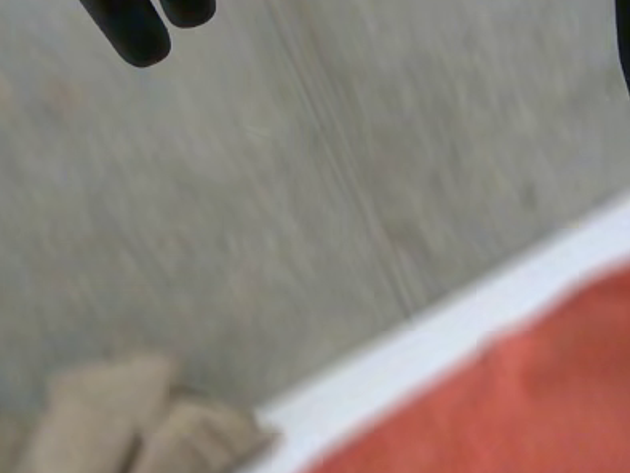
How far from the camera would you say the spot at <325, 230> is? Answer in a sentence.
Its depth is about 74.7 centimetres.
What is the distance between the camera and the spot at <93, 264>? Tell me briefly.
68.7 centimetres or so.
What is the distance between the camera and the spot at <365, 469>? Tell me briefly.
Roughly 49.6 centimetres from the viewpoint.
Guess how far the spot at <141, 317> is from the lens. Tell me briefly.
Around 70.6 centimetres.
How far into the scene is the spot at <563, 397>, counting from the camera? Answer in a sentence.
Its depth is about 47.4 centimetres.
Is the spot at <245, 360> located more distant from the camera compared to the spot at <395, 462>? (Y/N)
Y
